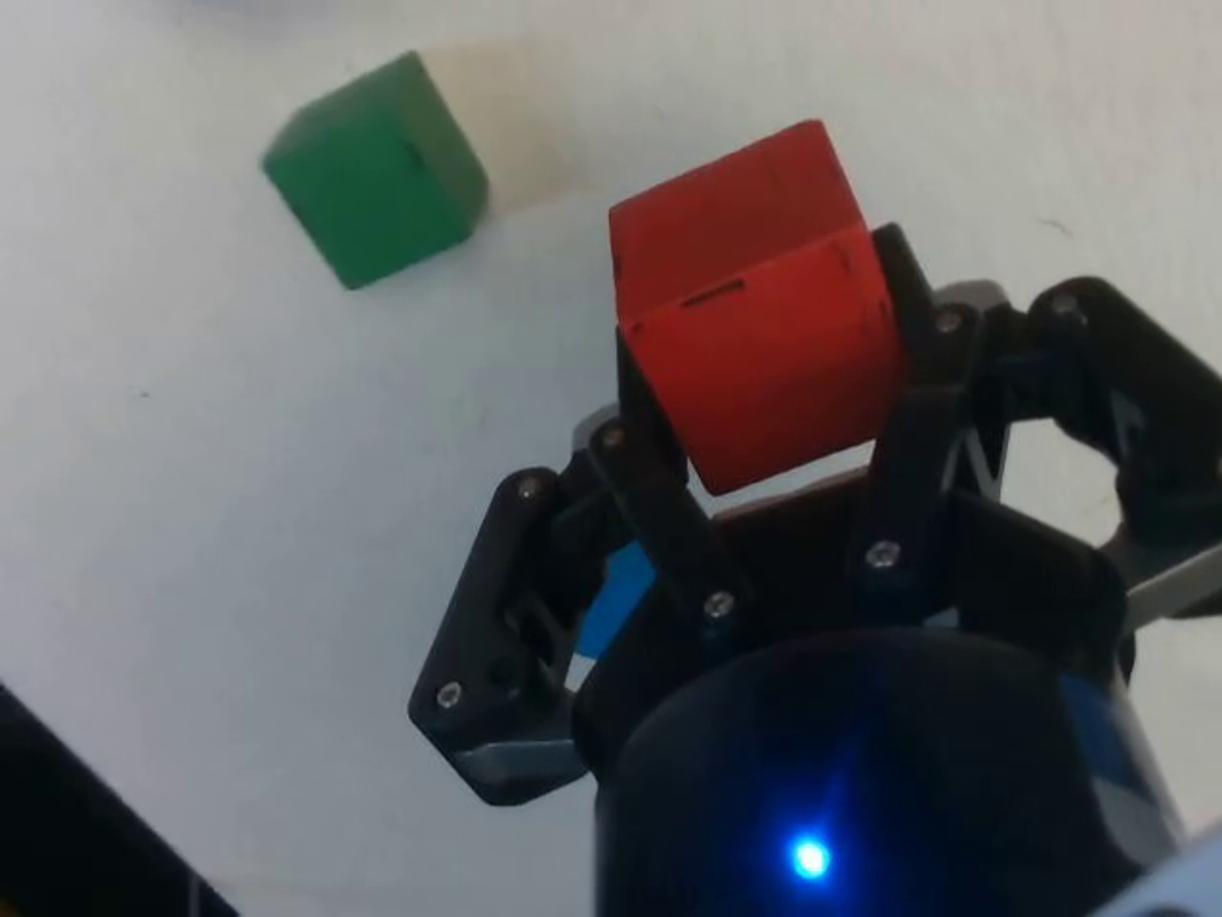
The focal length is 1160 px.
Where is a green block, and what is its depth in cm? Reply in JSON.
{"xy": [375, 167], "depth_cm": 36.1}
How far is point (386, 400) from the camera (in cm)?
47.5
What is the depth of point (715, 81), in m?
0.391
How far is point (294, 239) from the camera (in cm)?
43.4
